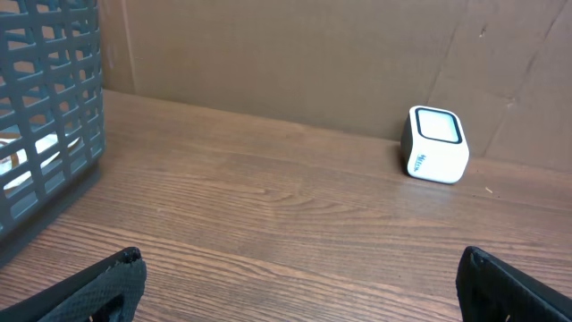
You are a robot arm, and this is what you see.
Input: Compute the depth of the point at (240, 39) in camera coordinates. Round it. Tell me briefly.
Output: About 59 centimeters.
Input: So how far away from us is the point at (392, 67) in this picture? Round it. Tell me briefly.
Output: About 55 centimeters.
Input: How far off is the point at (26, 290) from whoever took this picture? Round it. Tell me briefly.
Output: Around 24 centimeters.
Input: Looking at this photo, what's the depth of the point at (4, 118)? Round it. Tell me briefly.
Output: Roughly 22 centimeters from the viewpoint.
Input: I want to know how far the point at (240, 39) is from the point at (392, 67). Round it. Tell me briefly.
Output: Roughly 31 centimeters.
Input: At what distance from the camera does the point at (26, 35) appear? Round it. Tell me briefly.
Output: About 22 centimeters.
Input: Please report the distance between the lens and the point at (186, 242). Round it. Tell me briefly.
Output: It's about 31 centimeters away.
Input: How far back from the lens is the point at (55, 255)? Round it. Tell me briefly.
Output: Around 28 centimeters.
